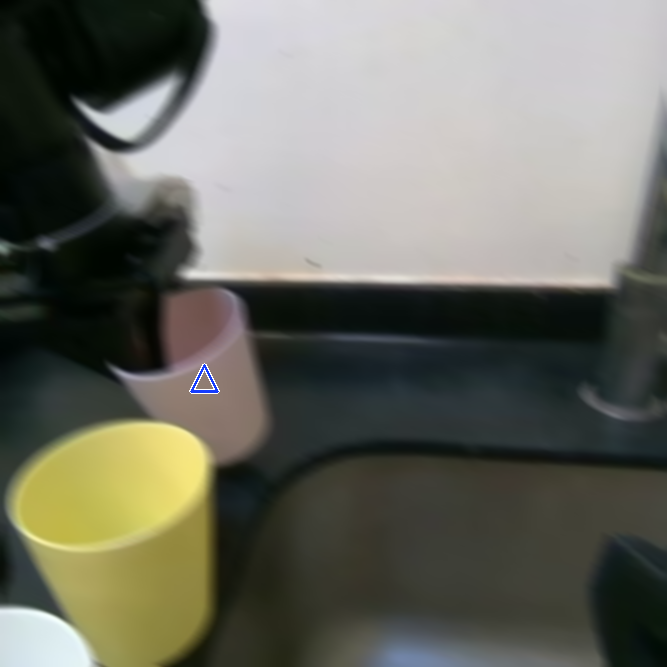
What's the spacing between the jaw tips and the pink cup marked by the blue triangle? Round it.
Around 0.21 meters to the pink cup marked by the blue triangle.
